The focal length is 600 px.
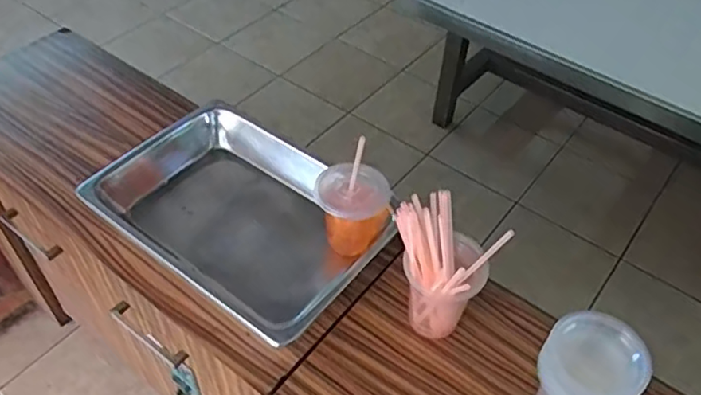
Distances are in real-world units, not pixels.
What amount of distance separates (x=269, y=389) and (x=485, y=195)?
1.165 m

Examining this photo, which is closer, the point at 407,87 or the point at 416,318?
the point at 416,318

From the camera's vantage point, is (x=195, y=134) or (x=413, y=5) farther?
(x=413, y=5)

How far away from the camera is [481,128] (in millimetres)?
1865

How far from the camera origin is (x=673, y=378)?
1292mm

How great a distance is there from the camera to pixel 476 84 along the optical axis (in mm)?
1927

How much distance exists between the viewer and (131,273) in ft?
2.603

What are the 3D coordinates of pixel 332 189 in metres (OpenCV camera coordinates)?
(-0.022, -0.010, 0.748)

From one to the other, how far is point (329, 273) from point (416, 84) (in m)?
1.220

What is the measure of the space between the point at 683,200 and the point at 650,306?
410 millimetres

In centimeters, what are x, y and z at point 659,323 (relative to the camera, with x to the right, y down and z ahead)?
(71.0, 29.0, 137.8)

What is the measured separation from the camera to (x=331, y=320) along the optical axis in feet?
2.390

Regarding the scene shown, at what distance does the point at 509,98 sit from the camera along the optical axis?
1932 mm

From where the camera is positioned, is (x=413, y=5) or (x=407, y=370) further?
(x=413, y=5)

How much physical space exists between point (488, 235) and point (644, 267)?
15.26 inches

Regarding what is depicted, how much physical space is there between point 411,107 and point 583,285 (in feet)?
2.394

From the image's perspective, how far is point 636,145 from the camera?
183.7cm

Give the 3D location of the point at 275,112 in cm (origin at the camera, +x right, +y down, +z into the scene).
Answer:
(-23.2, -26.1, 184.9)

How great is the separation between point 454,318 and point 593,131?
1.381 meters

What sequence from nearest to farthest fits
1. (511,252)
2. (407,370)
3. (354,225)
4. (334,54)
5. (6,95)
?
(407,370) < (354,225) < (6,95) < (511,252) < (334,54)

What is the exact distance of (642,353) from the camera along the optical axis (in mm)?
544

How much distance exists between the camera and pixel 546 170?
1746mm

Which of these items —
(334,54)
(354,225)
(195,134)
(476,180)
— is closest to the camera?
(354,225)
